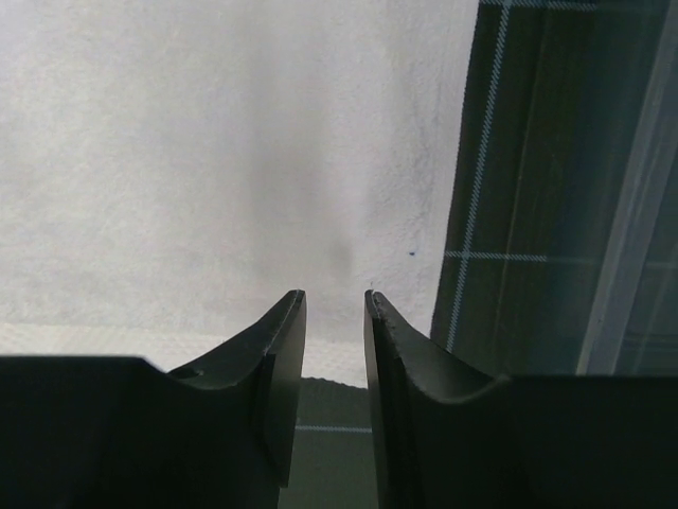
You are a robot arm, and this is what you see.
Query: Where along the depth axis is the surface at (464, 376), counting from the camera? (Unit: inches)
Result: 3.0
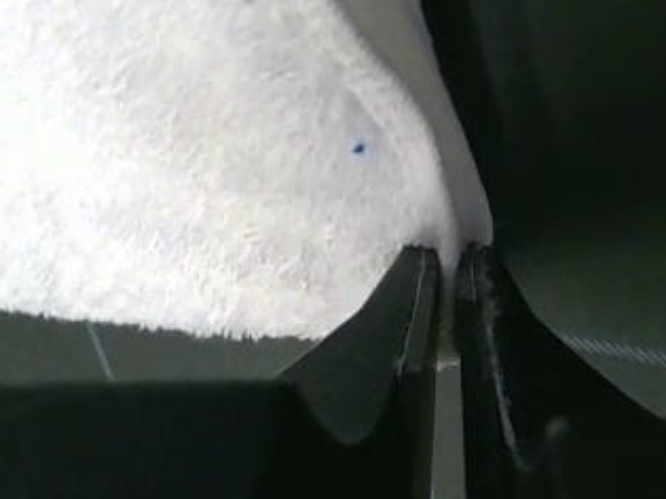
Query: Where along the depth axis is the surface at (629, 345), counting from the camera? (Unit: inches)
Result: 5.7
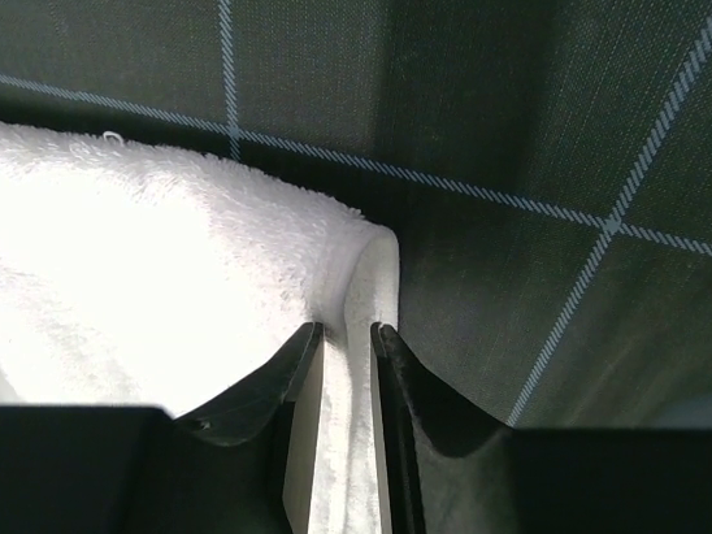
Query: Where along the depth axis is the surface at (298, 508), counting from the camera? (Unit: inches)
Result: 3.7
